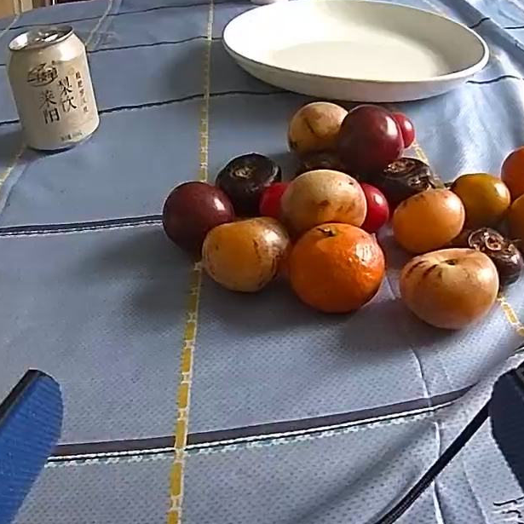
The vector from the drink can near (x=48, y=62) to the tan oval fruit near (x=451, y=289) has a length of 31.5cm.
